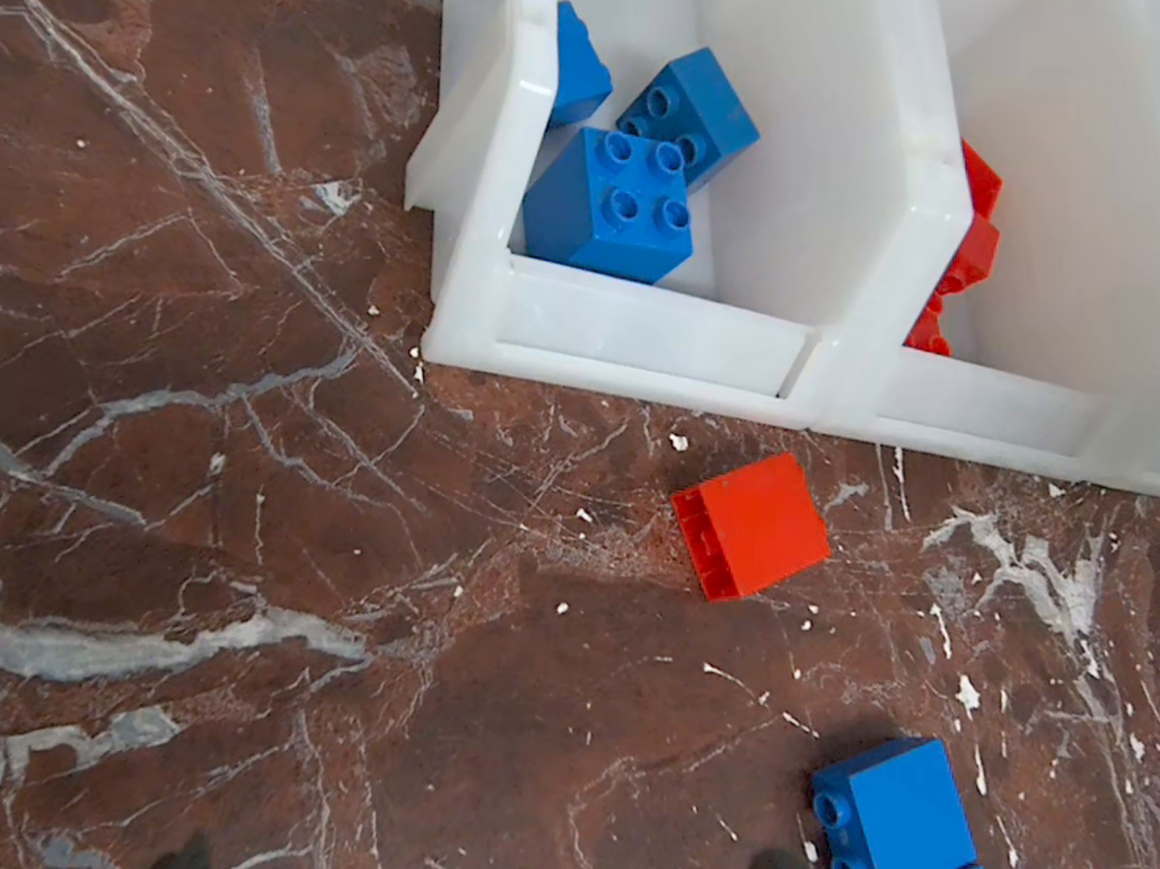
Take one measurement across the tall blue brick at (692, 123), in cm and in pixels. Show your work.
Real span ≈ 3.2 cm
Endpoints: (655, 77), (725, 162)
Span in pixels = √((725 - 655)² + (162 - 77)²) = 110 px
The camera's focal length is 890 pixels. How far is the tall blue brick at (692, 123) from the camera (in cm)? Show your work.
Depth = focal length · real span / span in pixels = 890 · 3.2 / 110 = 25.9 cm
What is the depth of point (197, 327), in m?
0.224
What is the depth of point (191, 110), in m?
0.240
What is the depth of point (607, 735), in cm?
23.7
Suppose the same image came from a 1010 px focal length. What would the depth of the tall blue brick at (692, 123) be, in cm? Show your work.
Depth = focal length · real span / span in pixels = 1010 · 3.2 / 110 = 29.4 cm
